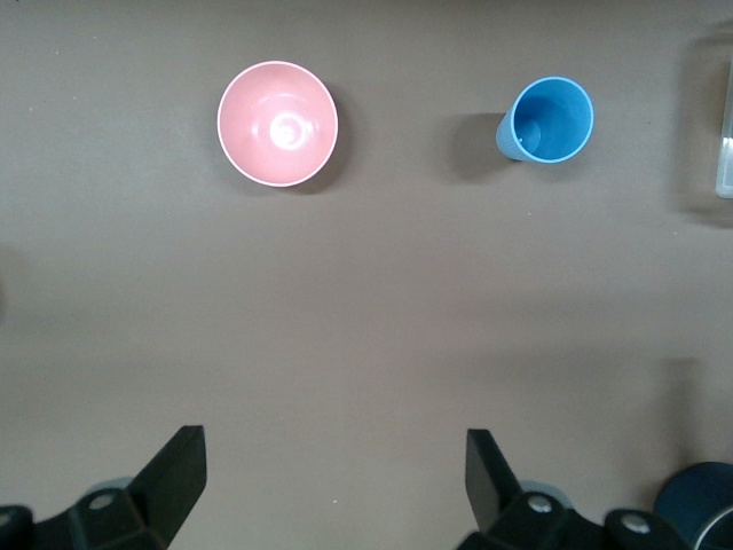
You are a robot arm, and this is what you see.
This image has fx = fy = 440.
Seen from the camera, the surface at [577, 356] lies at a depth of 579 mm.
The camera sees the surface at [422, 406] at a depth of 592 mm.
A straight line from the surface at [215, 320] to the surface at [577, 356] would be 477 mm long.
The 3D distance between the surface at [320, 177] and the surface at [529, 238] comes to 274 mm.
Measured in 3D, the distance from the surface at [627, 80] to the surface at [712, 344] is 355 mm.
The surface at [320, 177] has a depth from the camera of 552 mm.
